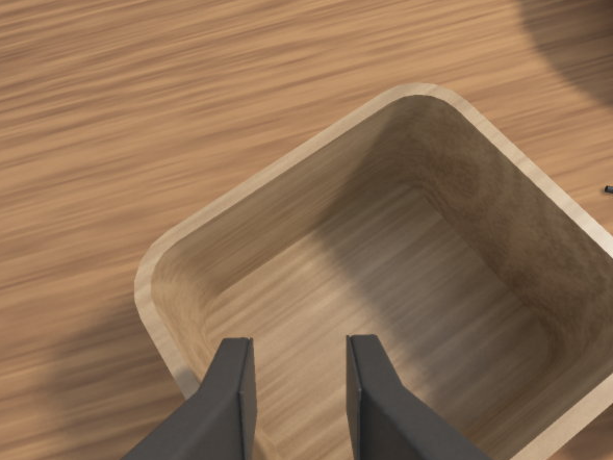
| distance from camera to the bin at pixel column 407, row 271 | 7.9 inches |
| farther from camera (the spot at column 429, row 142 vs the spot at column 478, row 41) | the spot at column 478, row 41 |
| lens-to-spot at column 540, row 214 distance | 5.9 inches |
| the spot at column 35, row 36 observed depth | 10.6 inches |
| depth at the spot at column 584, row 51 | 9.6 inches |
